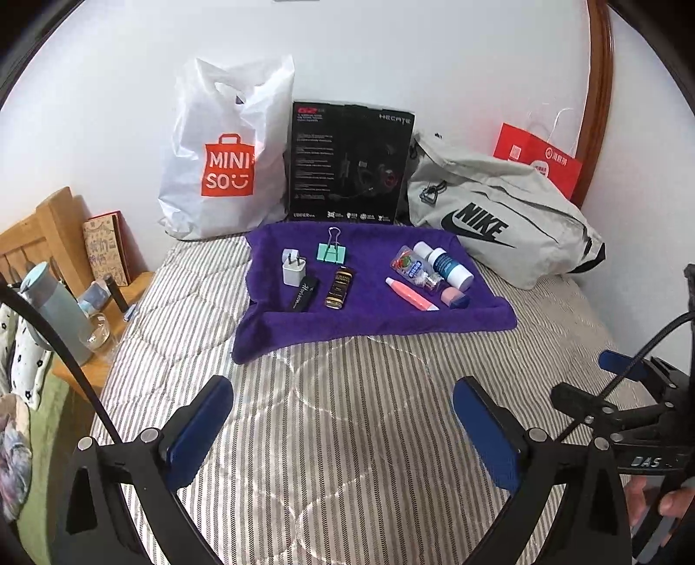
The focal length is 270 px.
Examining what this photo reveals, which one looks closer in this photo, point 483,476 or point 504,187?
point 483,476

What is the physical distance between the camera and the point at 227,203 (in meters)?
0.38

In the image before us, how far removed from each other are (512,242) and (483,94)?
35.2 cm

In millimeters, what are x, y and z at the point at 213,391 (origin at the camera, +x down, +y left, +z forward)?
(34, 50, 90)

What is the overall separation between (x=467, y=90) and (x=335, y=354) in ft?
1.92

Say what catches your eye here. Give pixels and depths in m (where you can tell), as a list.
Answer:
- wooden shelf [52,226]
- grey sling bag [500,217]: 0.388 m
- red paper bag [539,163]: 0.401 m
- blue label [443,266]: 0.389 m
- striped bedcover [356,417]: 0.245 m
- green binder clip [331,252]: 0.404 m

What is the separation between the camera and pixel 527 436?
0.06m

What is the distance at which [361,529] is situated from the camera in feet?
0.54

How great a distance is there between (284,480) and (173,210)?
0.45m

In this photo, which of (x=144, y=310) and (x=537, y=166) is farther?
(x=537, y=166)

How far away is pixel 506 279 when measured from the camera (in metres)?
0.43

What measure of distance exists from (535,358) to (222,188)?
0.54 m

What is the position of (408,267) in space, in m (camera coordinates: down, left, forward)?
(-0.050, -0.095, 0.381)

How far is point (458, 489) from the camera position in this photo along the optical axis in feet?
0.62

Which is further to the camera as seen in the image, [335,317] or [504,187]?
[504,187]

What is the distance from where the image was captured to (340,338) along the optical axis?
0.31 meters

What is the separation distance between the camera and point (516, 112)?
40.7cm

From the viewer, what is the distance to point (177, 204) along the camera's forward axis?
37.7 centimetres
